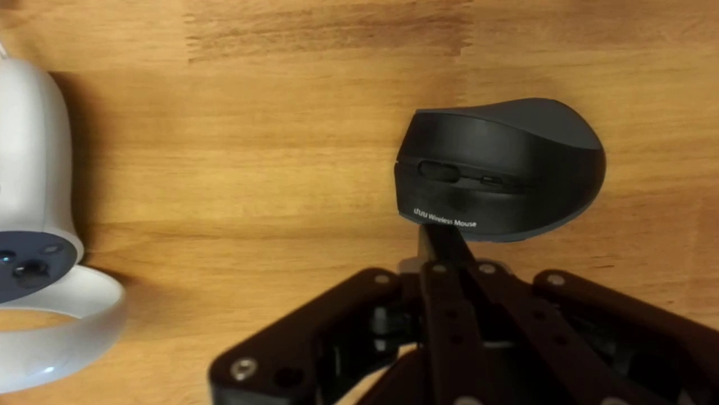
The breadth of the mouse is about sixty-three millimetres.
